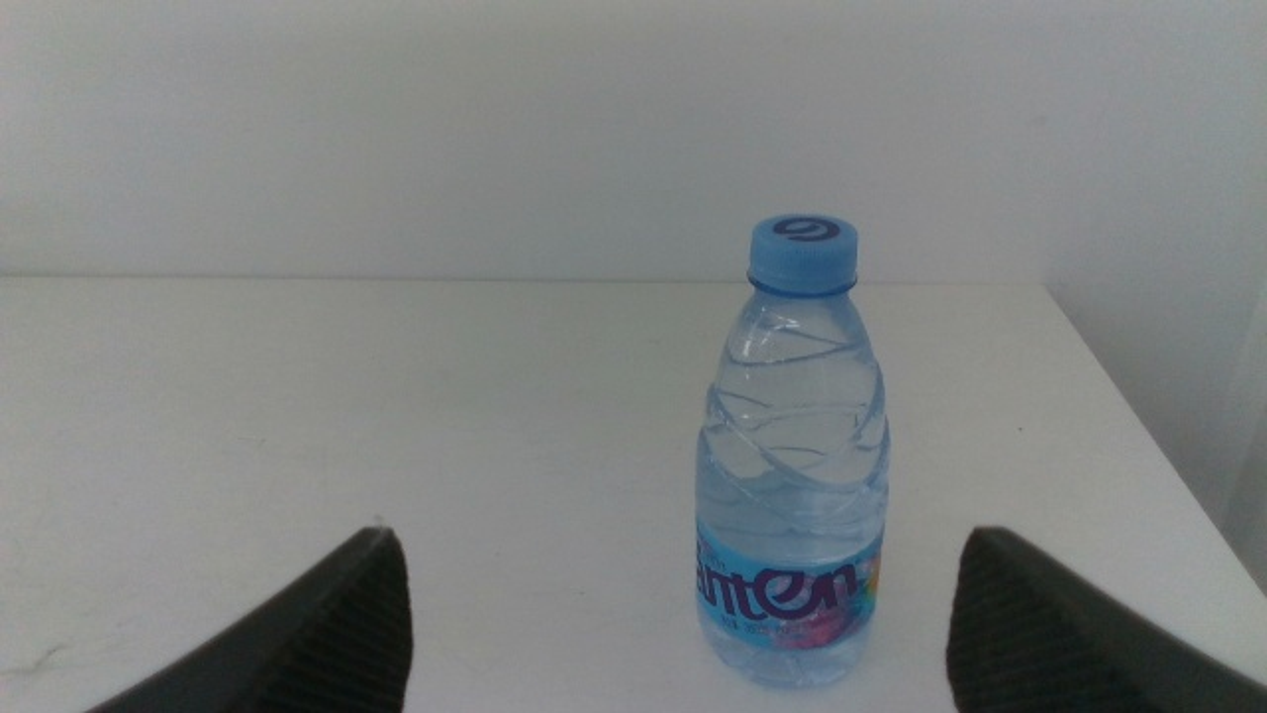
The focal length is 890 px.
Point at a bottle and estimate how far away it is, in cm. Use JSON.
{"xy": [794, 434], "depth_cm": 26.4}
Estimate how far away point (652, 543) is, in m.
0.385
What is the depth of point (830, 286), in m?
0.252
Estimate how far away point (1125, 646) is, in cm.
8.5
